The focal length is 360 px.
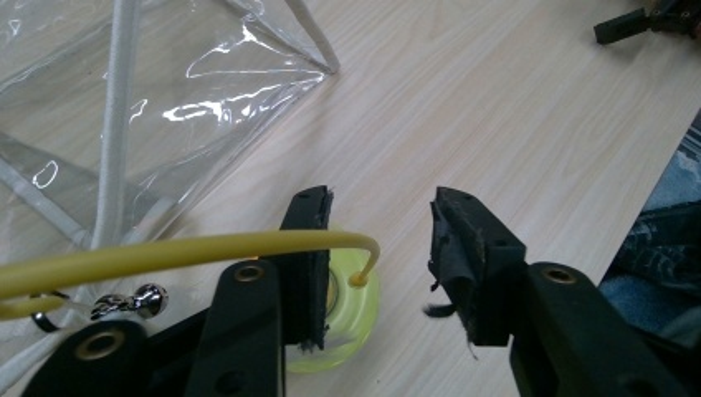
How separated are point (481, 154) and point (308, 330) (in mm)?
270

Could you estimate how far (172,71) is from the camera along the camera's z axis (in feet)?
1.056

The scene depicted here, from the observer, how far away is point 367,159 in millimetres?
302

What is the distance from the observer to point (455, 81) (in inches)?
13.37

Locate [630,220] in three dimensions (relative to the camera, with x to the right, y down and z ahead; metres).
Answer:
(0.234, 0.018, 0.297)

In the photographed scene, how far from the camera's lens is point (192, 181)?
0.929 feet

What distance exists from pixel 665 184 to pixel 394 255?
0.915 feet

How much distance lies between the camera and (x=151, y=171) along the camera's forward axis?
28.4cm

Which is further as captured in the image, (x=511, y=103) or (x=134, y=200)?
(x=511, y=103)

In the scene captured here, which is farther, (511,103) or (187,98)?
(511,103)

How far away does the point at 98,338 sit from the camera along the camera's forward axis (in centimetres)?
5.8

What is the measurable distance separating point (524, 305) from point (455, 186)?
9.20 inches

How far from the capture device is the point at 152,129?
299mm

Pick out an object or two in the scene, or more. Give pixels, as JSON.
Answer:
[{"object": "thin yellow tube", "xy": [190, 250]}]

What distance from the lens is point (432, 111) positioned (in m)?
0.324

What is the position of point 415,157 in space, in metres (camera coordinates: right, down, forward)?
(0.055, -0.035, 0.305)

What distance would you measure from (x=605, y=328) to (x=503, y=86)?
12.96 inches

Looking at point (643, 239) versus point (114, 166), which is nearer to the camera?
point (114, 166)
